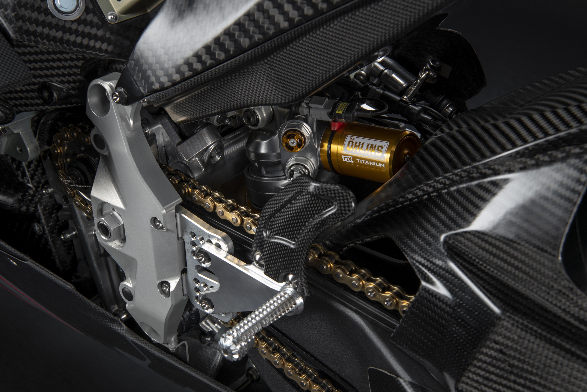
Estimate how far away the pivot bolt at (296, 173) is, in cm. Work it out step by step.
Edges: (286, 175), (307, 168)
Actual size: about 2.1 cm
Size in the image = sqrt((307 - 286)^2 + (175 - 168)^2) = 22 px
Focal length: about 900 px
Distance = focal length * actual size / size in the image = 900 * 2.1 / 22 = 85.9 cm
